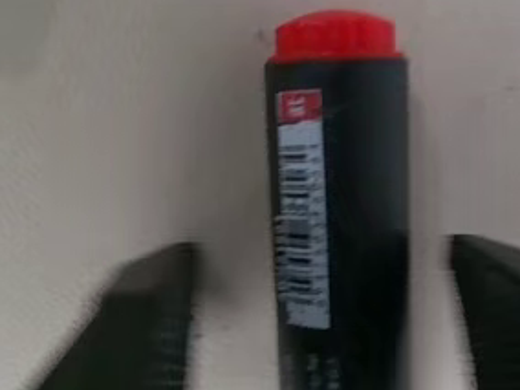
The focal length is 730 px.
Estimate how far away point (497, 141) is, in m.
0.10
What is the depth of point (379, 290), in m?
0.09
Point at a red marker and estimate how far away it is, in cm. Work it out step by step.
Pixel: (337, 312)
Edge pixels: (278, 325), (406, 324)
Apparent size = sqrt((406 - 278)^2 + (325 - 324)^2) = 128 px
Actual size ≈ 1.6 cm
Distance from the camera = focal length * actual size / apparent size = 730 * 1.6 / 128 = 9.1 cm
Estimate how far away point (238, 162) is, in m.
0.10
